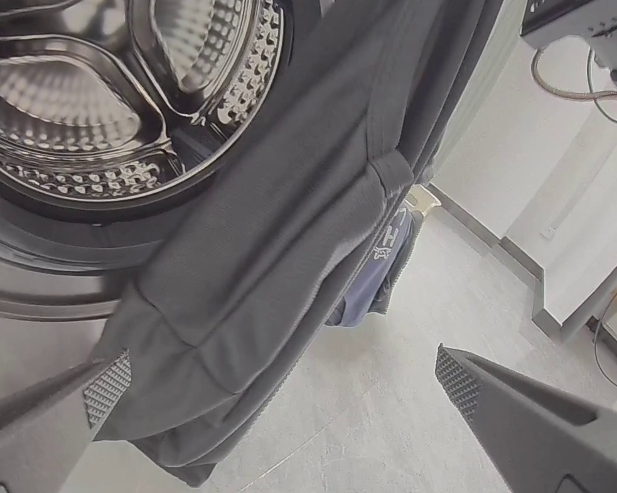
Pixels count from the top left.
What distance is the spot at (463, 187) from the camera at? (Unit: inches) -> Along the camera's viewing axis, the spot at (463, 187) is 86.8 in out.
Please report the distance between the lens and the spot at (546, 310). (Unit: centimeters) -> The spot at (546, 310) is at a depth of 151.5 cm.
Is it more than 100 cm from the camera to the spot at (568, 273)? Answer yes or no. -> Yes
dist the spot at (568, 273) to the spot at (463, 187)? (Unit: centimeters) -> From the spot at (568, 273) to the spot at (463, 187) it is 91.4 cm.
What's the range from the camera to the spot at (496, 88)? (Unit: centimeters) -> The camera is separated from the spot at (496, 88) by 188.5 cm.
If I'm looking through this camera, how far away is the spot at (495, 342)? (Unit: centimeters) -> Measured from the camera, the spot at (495, 342) is 120.0 cm away.
